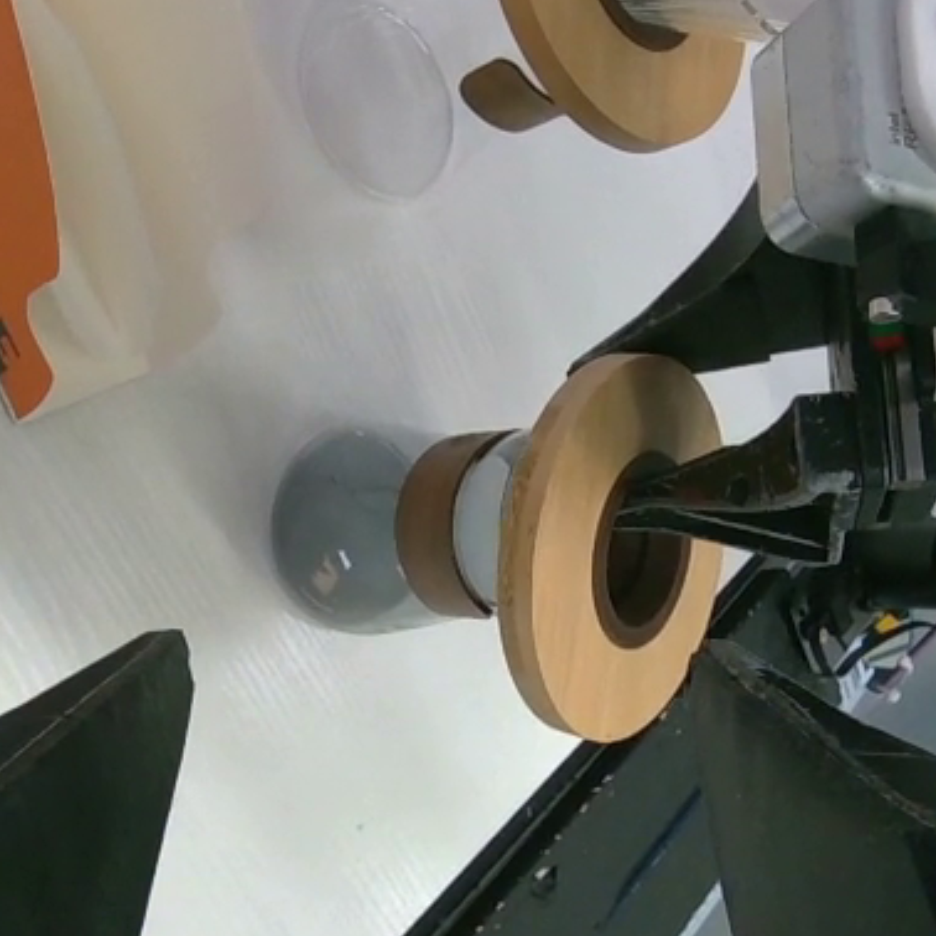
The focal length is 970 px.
In the approach direction, what's the distance between the fingertips and the grey vessel at 345,533?
1) 0.124 m
2) 0.252 m
3) 0.360 m
4) 0.177 m
=> 4) 0.177 m
Do you need to move left to be aligned with the grey vessel at 345,533?
1) No
2) Yes
=> 2) Yes
